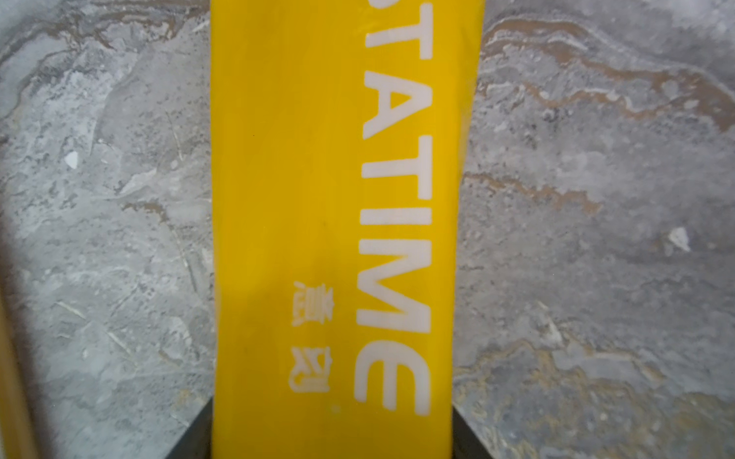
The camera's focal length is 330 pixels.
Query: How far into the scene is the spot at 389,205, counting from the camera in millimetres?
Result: 75 mm.
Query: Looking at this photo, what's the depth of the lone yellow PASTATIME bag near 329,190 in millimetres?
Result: 75 mm.
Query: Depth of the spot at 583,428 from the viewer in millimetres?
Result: 106 mm.
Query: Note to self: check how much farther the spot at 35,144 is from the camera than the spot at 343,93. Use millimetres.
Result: 26 mm.
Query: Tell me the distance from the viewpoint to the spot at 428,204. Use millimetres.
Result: 75 mm.
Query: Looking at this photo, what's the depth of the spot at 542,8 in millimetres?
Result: 117 mm.
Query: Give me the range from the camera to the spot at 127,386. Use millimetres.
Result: 99 mm.
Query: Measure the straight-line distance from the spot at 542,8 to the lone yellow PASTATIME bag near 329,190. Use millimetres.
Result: 98 mm.
